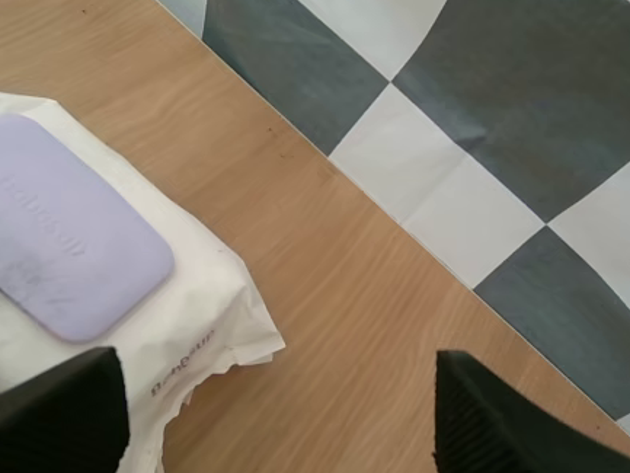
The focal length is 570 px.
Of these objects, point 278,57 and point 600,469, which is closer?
point 600,469

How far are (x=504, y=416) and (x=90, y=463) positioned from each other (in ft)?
0.240

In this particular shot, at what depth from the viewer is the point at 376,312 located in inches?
15.63

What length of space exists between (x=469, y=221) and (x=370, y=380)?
145 millimetres

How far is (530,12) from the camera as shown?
31.9cm

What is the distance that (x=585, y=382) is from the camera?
436 millimetres

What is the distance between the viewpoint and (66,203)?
260mm

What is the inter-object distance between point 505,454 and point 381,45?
0.364m

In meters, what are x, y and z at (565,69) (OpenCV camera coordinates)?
(0.150, -0.100, 0.326)

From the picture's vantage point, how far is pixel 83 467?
0.334 feet

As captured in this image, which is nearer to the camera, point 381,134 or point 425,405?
point 425,405

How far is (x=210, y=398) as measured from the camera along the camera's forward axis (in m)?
0.321

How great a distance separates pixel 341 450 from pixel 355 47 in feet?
0.903

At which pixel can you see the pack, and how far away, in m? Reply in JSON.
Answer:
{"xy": [188, 318], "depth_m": 0.269}

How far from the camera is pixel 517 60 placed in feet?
1.124

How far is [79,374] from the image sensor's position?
10.1 centimetres

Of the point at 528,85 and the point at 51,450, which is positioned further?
the point at 528,85

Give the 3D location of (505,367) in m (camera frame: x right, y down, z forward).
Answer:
(0.144, 0.099, 0.420)
